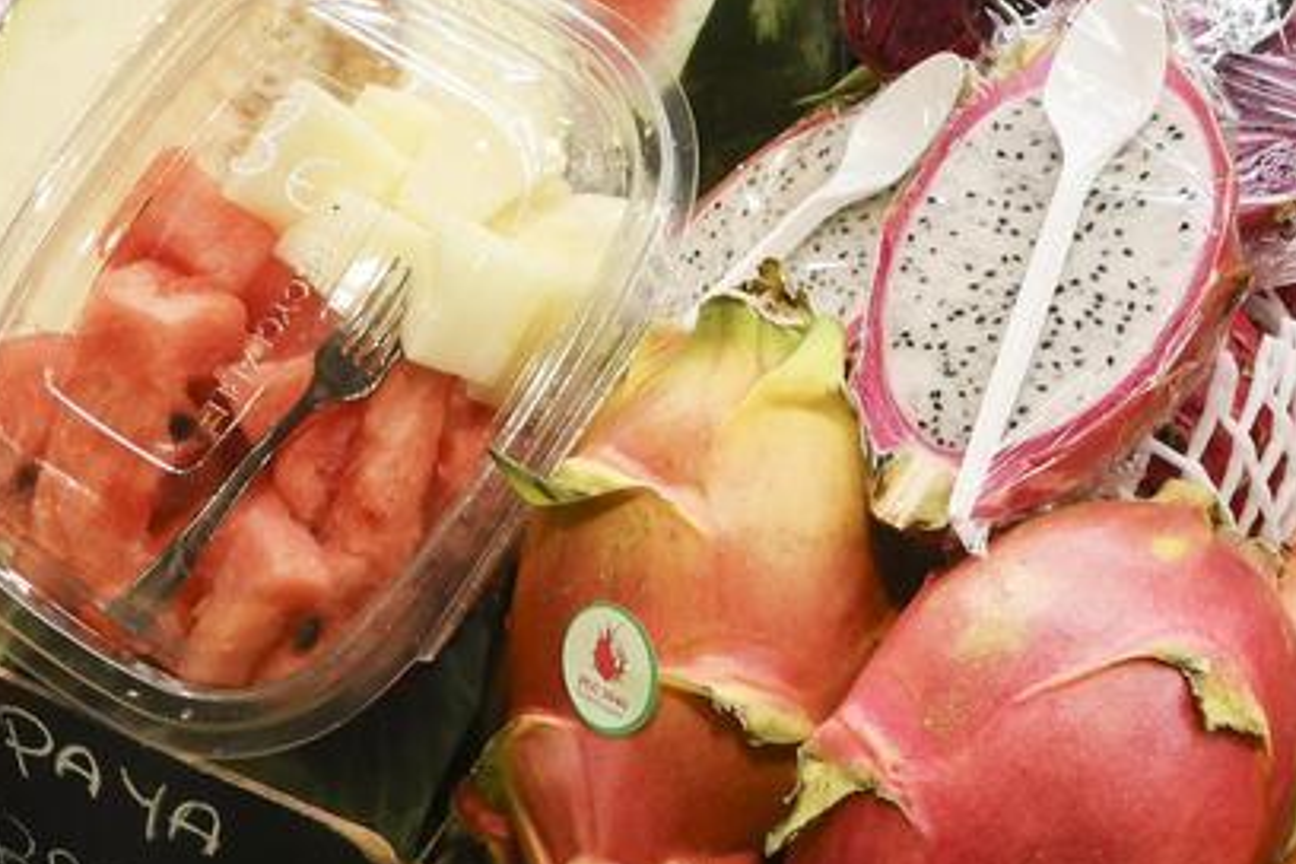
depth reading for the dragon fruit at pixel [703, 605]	50.5 cm.
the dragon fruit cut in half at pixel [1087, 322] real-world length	10.5 cm.
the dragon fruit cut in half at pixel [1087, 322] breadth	6.7 cm.
